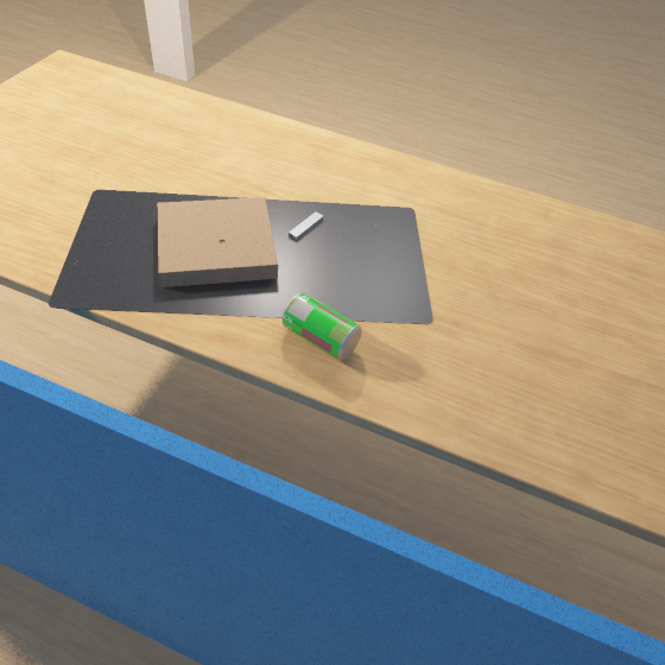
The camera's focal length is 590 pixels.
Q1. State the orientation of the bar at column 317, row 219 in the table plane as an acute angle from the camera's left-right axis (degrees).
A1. 54

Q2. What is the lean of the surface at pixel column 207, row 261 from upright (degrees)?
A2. 90

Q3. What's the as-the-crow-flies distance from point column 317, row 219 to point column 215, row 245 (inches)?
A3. 9.0

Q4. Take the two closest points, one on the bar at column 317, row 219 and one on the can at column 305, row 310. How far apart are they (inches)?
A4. 7.5

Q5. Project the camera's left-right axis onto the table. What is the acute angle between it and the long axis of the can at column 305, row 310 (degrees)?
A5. 36

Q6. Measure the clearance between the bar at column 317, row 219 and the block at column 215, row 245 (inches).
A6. 1.4

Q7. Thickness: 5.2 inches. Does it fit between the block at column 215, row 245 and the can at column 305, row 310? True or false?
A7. False

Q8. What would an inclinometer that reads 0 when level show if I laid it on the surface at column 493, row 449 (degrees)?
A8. 0

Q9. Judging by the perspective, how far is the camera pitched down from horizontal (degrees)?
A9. 50

